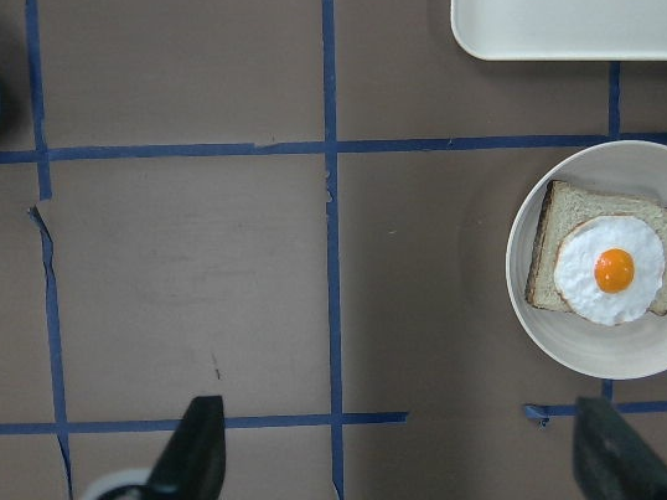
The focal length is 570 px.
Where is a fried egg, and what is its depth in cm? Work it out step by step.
Pixel: (610, 261)
Endpoints: (554, 270), (663, 270)
Size in pixels = 663 - 554 = 109 px
Real size: about 9.3 cm
Depth = focal length * real size / size in pixels = 570 * 9.3 / 109 = 48.6 cm
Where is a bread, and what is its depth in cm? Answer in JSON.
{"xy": [568, 205], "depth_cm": 47.0}
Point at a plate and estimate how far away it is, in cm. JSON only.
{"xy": [642, 348], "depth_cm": 49.3}
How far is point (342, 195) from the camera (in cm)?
48.7
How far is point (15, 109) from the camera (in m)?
0.474
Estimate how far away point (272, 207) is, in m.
0.487
